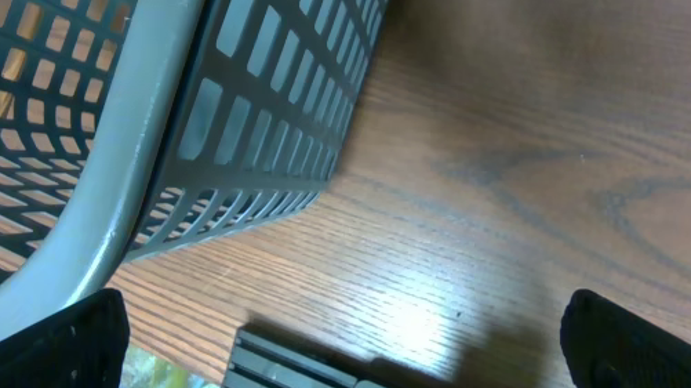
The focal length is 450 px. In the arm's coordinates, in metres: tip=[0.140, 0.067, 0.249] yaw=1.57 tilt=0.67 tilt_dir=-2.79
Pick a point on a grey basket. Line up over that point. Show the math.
Grey basket: pixel (218, 101)
Going straight down, the gripper lands at: (430, 256)
Gap right in the image ≈ -0.047 m
Gap up in the image ≈ 0.058 m
Image right, in the arm's axes = (cos(yaw), sin(yaw)) = (cos(1.57), sin(1.57)) = (0.001, 1.000)
Image up, in the arm's axes = (-sin(yaw), cos(yaw)) = (-1.000, 0.001)
Move = gap right · image right + gap up · image up = -0.047 · (0.001, 1.000) + 0.058 · (-1.000, 0.001) = (-0.058, -0.047) m
Goal = tip + move = (0.140, 0.067) + (-0.058, -0.047) = (0.082, 0.020) m
Length of the move = √((-0.058)² + (-0.047)²) = 0.075 m
Lined up to begin with (within 0.02 m)? 0.075 ≥ 0.02, so no
